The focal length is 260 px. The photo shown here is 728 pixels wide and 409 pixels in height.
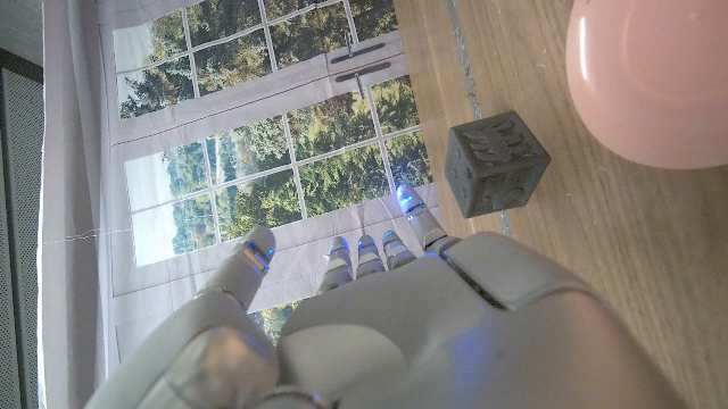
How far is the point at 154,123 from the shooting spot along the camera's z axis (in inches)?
23.70

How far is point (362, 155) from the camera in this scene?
54.8 centimetres

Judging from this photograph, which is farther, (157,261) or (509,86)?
(157,261)

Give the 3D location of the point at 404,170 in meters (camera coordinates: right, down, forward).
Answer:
(0.097, -0.077, 0.536)

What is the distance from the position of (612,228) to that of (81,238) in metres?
0.858

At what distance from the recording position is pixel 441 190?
0.467m

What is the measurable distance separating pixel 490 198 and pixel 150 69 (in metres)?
0.804

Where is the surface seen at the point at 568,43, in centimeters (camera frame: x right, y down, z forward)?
(10.9, -8.0, 13.3)

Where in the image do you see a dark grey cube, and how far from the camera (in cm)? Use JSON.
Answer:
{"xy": [497, 163], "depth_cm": 18.7}

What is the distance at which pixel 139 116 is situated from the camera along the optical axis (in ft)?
1.992

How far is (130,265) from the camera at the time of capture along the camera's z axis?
0.559 meters

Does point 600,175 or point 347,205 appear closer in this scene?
point 600,175

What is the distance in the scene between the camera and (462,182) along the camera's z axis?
0.693ft

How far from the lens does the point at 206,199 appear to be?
56.6cm

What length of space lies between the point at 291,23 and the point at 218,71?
20.1cm

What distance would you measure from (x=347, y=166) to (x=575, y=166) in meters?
0.424

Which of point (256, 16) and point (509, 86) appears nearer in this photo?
point (509, 86)

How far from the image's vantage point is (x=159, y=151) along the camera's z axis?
0.591 metres
